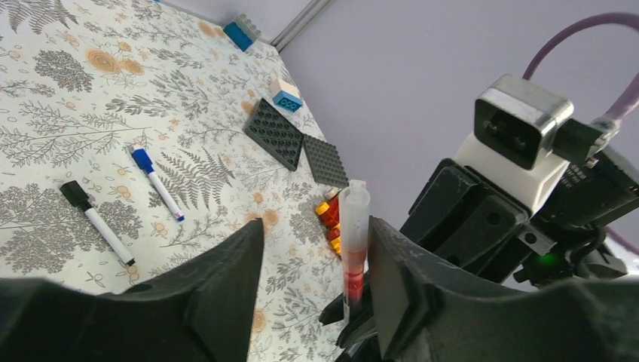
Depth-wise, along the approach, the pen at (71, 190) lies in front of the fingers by 120 millimeters.
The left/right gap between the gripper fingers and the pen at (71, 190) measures 247 millimeters to the left.
